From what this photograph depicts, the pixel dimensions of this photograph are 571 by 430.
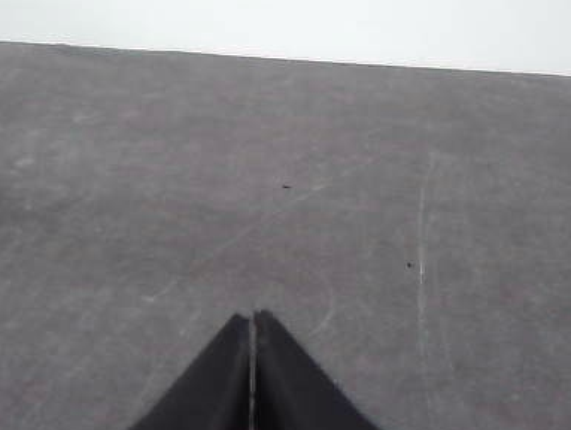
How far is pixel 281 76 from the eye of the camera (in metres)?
0.665

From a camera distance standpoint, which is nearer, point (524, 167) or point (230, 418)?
point (230, 418)

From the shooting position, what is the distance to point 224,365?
0.103 metres

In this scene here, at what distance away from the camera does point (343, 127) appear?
56.5 centimetres

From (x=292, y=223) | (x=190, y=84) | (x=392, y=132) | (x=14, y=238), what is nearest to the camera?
(x=14, y=238)

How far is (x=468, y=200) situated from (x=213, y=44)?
0.355 m

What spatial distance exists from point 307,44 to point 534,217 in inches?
13.27

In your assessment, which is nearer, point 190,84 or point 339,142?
point 339,142

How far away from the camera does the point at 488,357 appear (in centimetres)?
33.4

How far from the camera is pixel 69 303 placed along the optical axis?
342mm

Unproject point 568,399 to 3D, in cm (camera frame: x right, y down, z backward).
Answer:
(12.6, 8.1, -31.4)

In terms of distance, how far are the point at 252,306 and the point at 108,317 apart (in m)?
0.073

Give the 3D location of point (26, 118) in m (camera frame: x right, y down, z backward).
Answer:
(-0.210, -0.078, -0.534)

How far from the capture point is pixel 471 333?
34.8 cm

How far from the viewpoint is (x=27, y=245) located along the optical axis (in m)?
0.383

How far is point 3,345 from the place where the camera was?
313mm

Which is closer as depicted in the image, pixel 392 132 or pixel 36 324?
pixel 36 324

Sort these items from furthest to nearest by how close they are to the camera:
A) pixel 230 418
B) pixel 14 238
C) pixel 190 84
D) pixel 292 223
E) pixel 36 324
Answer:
pixel 190 84 > pixel 292 223 > pixel 14 238 > pixel 36 324 > pixel 230 418

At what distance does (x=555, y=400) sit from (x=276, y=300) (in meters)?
0.137

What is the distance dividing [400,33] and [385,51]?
0.024m

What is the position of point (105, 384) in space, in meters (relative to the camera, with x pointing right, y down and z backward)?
(-0.079, 0.074, -0.298)

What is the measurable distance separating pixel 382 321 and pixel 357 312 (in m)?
0.014

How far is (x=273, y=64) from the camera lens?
697 mm
